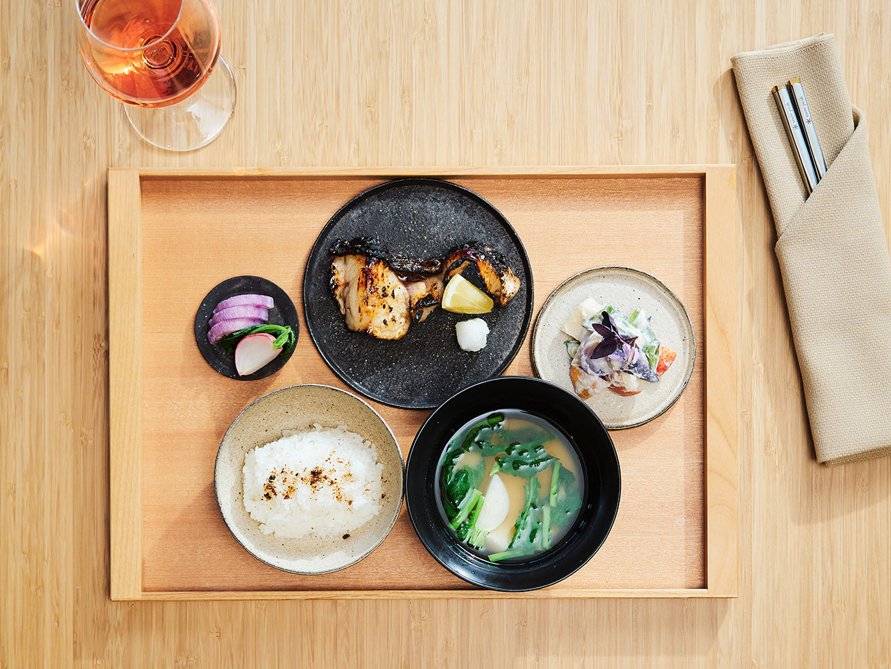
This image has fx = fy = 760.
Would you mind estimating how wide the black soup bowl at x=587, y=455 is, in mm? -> 136
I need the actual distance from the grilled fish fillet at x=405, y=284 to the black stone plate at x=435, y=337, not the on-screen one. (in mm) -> 41
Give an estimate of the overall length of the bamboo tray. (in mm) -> 419
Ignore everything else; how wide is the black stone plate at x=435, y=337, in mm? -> 154
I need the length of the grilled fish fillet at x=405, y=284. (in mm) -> 119
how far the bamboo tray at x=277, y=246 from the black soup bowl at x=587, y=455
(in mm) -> 247
